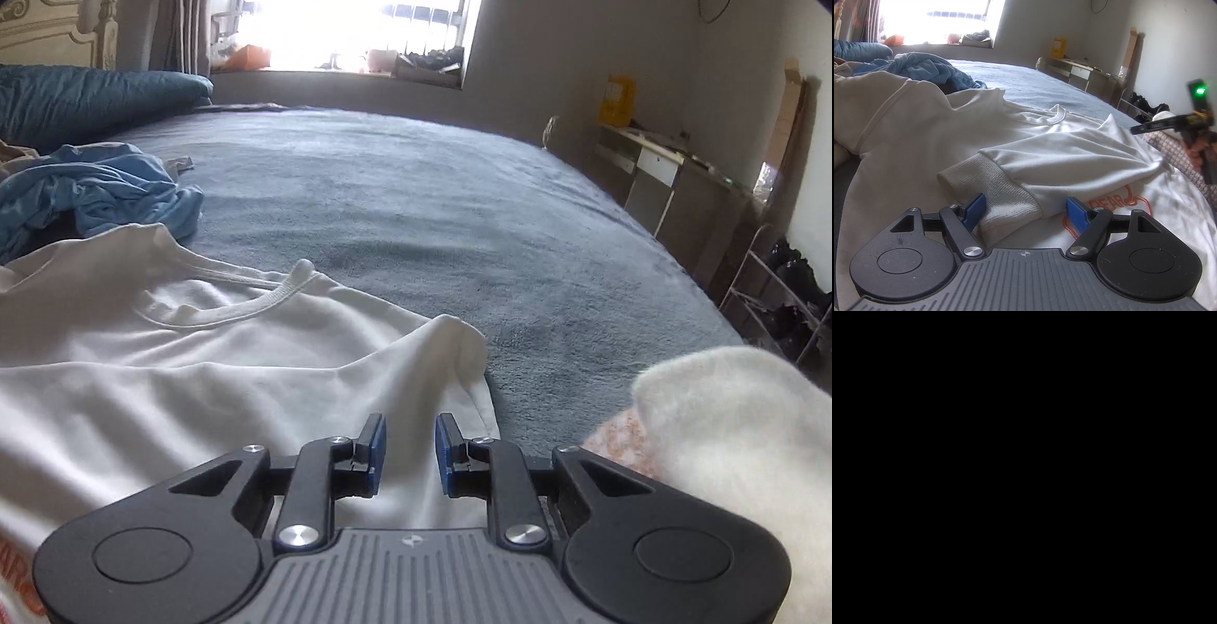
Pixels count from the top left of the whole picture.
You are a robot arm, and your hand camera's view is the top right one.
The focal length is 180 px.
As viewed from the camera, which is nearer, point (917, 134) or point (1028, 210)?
point (1028, 210)

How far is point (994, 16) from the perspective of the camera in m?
1.743

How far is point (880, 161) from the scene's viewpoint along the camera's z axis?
122 mm

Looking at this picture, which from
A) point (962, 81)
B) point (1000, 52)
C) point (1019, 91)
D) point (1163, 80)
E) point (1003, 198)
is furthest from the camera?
point (1000, 52)

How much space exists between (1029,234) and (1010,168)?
6.4cm

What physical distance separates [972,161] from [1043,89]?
57.2 centimetres

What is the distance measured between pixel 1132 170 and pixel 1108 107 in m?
0.590

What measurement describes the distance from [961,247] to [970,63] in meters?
1.193

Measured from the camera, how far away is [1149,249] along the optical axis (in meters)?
0.052

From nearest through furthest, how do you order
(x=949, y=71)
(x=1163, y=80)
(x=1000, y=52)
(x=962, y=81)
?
1. (x=949, y=71)
2. (x=962, y=81)
3. (x=1163, y=80)
4. (x=1000, y=52)

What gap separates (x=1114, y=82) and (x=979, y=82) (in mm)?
1712

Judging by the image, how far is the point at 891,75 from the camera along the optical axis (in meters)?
0.165

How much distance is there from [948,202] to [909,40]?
8.564ft

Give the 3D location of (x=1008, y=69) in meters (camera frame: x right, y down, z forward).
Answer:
(-0.110, -0.544, 1.019)

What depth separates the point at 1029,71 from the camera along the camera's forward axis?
114.9 centimetres

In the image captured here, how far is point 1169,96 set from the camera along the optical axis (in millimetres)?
1207

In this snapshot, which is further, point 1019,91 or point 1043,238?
point 1019,91

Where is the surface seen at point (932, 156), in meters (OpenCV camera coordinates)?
(-0.096, -0.001, 0.168)

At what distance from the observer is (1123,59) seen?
5.174ft

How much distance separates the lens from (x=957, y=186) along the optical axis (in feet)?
0.484

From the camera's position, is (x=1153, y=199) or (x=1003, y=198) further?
(x=1153, y=199)

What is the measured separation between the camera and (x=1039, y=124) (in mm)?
337

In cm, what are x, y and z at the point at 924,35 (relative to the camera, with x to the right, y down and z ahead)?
(-138.9, -166.7, 174.8)
